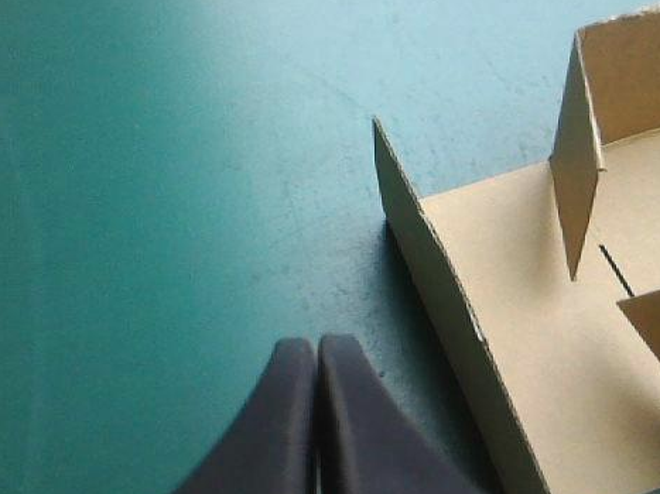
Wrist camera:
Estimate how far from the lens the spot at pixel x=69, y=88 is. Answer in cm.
46.6

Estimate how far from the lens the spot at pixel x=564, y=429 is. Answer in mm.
351

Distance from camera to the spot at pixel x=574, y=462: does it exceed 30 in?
Nope

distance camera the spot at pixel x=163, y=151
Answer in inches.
17.3

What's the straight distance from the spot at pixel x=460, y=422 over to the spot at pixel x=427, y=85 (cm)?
21.8

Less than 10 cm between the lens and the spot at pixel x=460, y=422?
Nope

